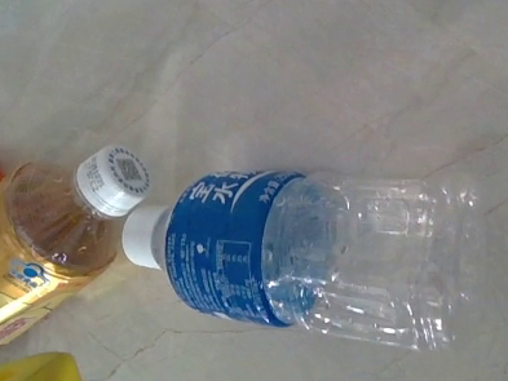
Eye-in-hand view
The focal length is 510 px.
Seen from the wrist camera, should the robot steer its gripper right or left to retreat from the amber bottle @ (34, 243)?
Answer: Right.
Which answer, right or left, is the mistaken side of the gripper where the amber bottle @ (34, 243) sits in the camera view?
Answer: Right.
